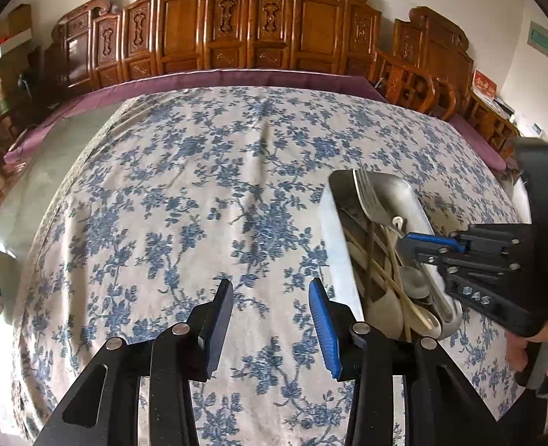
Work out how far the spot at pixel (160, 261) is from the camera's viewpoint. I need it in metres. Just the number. 0.231
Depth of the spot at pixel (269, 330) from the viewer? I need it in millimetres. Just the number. 201
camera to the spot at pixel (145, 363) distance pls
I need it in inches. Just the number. 2.5
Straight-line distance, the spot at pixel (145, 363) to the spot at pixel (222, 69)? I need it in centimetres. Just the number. 119.8
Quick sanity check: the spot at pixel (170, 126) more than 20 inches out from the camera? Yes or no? no
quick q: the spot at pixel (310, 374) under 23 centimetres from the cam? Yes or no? yes
